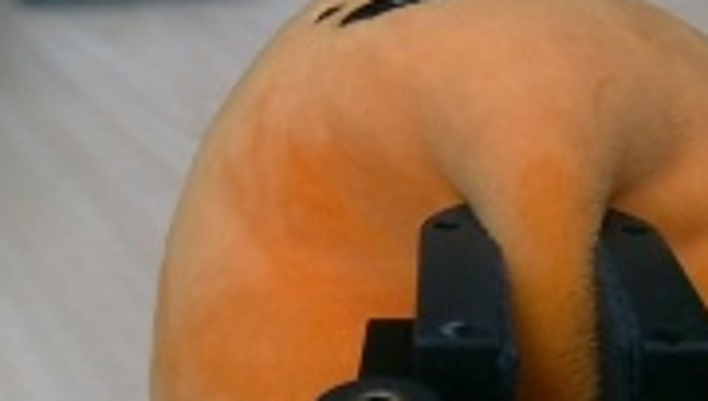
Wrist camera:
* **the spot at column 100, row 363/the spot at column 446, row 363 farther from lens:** the spot at column 100, row 363
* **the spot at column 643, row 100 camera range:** 0.117 m
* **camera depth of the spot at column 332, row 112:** 0.132 m
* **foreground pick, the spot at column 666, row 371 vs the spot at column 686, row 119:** the spot at column 666, row 371
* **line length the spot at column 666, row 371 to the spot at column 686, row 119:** 0.060 m
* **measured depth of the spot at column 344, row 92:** 0.132 m
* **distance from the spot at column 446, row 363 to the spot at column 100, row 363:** 0.221 m
